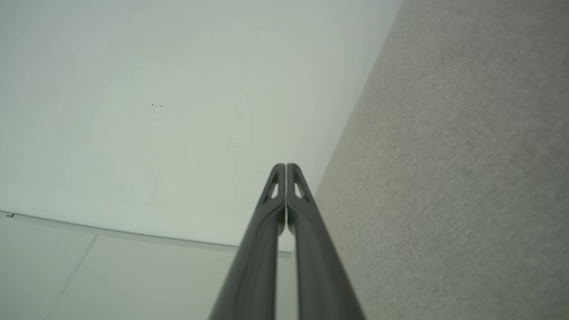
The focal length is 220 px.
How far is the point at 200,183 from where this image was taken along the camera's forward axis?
86.2 centimetres

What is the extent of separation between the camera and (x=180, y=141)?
2.443 feet

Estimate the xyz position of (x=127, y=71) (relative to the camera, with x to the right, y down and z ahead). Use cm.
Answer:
(-44.1, -24.2, 60.5)

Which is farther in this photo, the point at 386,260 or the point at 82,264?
the point at 82,264

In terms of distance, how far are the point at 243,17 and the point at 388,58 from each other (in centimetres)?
36.9

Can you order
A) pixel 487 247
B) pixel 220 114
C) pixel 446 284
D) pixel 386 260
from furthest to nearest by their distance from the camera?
pixel 220 114
pixel 386 260
pixel 446 284
pixel 487 247

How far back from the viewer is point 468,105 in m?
0.166

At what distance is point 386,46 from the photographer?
331 mm

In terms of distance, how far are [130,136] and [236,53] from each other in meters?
0.485

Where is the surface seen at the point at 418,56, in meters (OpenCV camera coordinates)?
(0.156, -0.114, 0.241)

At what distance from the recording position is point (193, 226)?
103.5 centimetres

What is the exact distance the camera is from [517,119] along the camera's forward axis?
0.428 ft

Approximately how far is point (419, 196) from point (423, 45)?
169mm

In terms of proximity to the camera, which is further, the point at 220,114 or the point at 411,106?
the point at 220,114

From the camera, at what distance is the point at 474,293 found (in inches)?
5.46

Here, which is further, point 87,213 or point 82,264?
point 87,213

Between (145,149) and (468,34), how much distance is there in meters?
0.884

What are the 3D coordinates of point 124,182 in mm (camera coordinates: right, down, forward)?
(-638, 106, 859)

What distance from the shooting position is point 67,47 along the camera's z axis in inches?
22.34

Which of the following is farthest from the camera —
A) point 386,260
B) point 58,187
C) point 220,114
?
point 58,187

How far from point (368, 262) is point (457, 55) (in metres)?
0.237

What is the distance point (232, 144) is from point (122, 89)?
36.1cm

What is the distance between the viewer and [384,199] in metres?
0.251
